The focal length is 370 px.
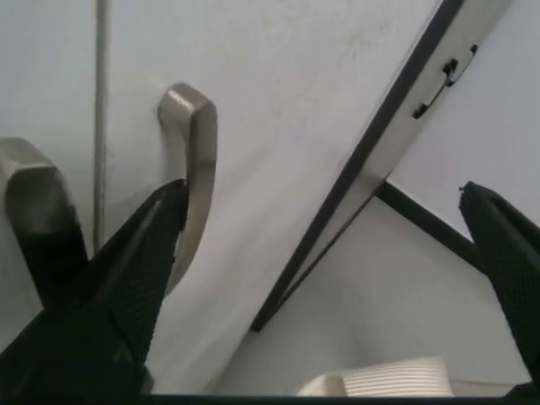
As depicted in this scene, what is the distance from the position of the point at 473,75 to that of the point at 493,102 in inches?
4.07

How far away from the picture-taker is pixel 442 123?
1164 mm

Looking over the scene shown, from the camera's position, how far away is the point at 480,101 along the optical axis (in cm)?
108.0

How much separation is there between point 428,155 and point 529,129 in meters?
0.307

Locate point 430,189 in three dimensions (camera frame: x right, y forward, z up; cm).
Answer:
(55.6, 123.8, 4.5)

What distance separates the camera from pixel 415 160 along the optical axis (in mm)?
1255

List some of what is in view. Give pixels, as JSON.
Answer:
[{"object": "door handle", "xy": [199, 146]}]

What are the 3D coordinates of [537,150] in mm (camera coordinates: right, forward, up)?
(784, 1015, 155)

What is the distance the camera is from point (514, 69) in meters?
0.999

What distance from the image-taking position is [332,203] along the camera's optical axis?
486 millimetres

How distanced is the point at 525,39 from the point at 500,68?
0.095 m

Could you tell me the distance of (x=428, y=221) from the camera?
1.208 m

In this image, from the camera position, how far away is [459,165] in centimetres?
118.1

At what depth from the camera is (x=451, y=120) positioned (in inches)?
45.14

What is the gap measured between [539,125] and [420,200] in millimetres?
420
